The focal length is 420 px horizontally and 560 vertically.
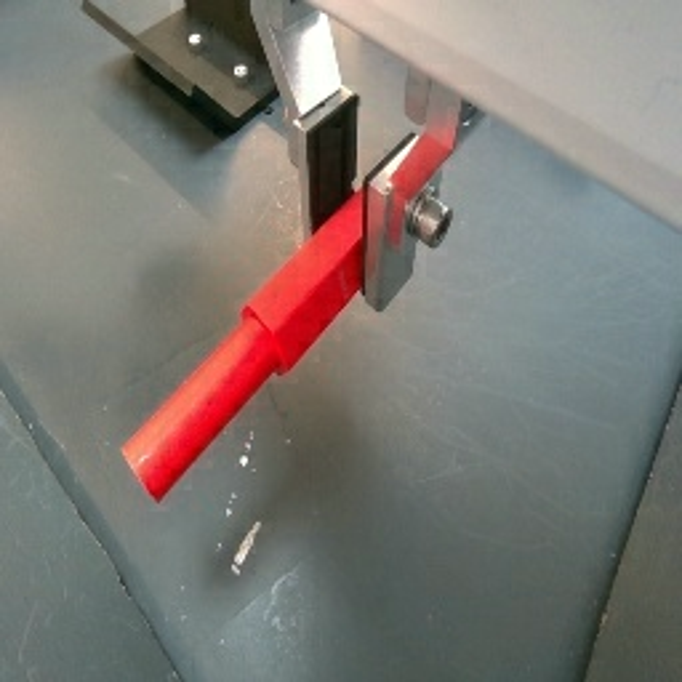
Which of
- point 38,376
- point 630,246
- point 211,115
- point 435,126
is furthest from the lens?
point 211,115

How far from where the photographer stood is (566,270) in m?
0.232

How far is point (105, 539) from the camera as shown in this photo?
0.554ft

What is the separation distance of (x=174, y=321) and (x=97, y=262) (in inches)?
2.32

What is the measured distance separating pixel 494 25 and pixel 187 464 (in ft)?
0.371

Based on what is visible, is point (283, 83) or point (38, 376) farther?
point (38, 376)

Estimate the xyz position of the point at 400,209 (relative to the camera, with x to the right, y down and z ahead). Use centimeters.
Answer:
(2.0, -2.9, 12.2)

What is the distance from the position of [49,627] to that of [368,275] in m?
0.136

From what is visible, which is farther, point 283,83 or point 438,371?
point 438,371

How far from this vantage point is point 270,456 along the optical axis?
184 millimetres

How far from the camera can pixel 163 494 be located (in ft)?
0.403

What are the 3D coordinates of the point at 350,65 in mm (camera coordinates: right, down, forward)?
(13, -158, 317)

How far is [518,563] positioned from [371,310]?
0.109 metres

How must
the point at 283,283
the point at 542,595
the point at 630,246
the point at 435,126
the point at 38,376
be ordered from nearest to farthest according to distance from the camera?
the point at 435,126
the point at 283,283
the point at 542,595
the point at 38,376
the point at 630,246

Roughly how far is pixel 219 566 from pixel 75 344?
0.116 m

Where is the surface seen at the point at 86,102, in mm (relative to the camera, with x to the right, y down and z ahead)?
(-177, -128, 296)

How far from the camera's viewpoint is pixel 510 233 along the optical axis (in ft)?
0.798

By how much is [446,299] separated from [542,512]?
9.0cm

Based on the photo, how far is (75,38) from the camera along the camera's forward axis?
0.331m

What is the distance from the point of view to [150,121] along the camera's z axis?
0.286 meters

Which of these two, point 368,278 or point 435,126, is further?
point 368,278

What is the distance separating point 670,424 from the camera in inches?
7.22

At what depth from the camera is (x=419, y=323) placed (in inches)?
8.48
